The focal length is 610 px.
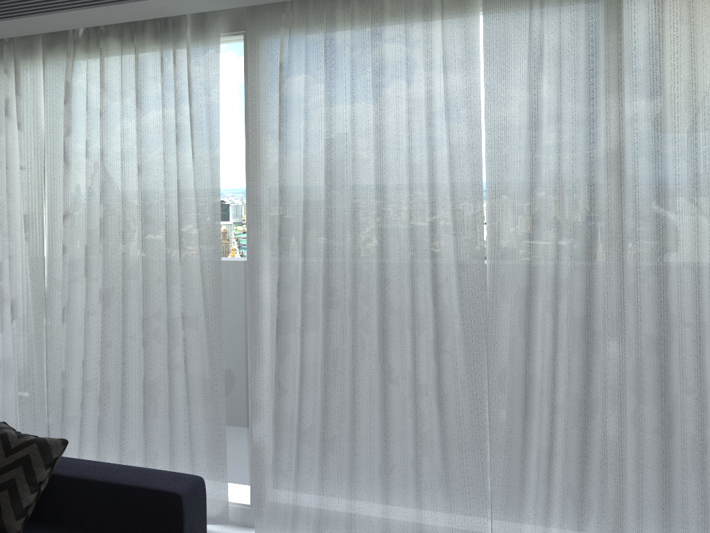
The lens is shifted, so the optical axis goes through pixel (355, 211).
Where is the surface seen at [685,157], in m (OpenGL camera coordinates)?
(1.28, 0.21, -2.38)

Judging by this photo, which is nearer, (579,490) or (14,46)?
(579,490)

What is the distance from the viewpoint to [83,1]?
277 centimetres

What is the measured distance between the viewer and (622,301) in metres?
2.42

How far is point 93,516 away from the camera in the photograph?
2494 millimetres

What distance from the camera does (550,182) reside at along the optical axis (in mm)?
2545

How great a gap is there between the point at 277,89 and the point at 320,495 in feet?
6.23

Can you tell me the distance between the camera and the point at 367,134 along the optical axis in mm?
2804

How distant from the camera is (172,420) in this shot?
3.12 meters

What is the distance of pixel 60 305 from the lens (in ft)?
11.1

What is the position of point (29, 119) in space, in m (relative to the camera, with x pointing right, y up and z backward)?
(-1.83, 0.52, -3.44)

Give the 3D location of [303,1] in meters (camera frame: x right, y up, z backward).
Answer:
(-0.24, 0.99, -2.89)

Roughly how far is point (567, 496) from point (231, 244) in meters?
1.92

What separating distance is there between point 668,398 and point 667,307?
1.15 ft

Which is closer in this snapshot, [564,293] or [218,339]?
[564,293]

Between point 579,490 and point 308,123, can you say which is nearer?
point 579,490

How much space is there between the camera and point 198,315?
3.12 m

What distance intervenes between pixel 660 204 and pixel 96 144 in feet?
9.07

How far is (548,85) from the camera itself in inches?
101

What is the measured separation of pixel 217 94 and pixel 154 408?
1.64 metres

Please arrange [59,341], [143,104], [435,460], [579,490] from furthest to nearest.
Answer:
[59,341] > [143,104] > [435,460] > [579,490]

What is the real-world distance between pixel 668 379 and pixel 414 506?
3.90 feet

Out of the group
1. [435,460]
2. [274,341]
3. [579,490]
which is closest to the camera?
[579,490]
